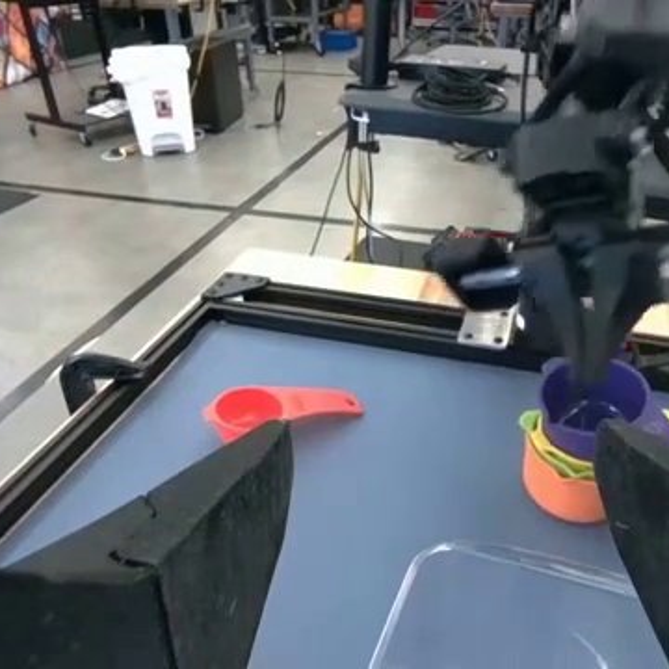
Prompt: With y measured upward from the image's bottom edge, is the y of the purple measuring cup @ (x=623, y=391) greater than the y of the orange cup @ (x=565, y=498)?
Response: yes

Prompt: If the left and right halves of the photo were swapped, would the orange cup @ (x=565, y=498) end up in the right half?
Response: no

